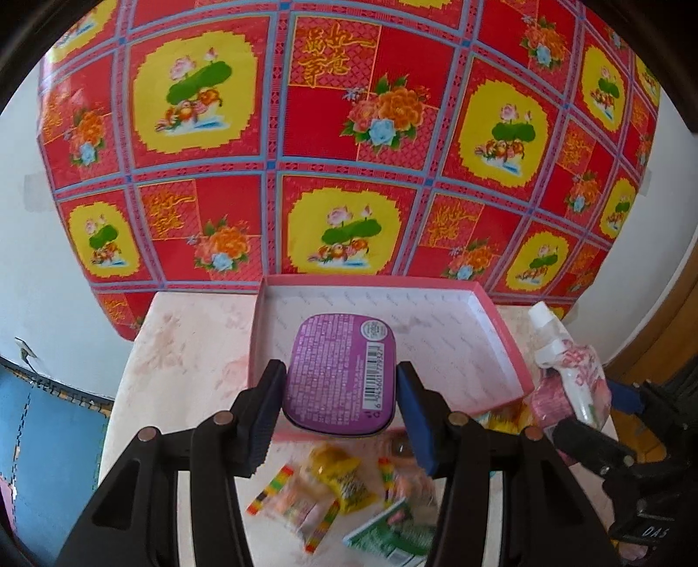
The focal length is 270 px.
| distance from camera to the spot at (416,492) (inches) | 5.9 |
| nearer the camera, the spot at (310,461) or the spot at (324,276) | spot at (310,461) |
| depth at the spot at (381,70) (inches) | 6.5 |
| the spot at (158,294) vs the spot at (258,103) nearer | spot at (258,103) |
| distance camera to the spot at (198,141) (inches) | 7.8 |
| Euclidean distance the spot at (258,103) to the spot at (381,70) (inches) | 4.4 |
